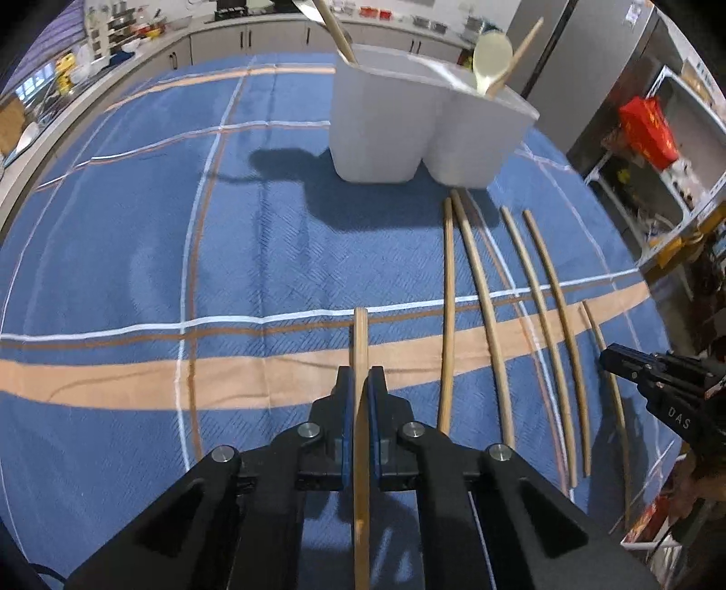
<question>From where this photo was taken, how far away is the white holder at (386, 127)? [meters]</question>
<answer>The depth is 0.151 meters.</answer>
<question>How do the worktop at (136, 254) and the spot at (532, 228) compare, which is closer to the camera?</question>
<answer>That would be the worktop at (136, 254).</answer>
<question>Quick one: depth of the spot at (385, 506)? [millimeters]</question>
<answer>It's 107 millimeters away.</answer>
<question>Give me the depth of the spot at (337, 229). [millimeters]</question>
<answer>It's 173 millimeters away.</answer>
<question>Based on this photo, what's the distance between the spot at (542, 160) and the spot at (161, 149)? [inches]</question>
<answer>Looks like 18.9 inches.</answer>
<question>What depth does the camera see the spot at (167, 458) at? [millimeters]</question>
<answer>The camera is 95 millimeters from the spot at (167, 458).</answer>
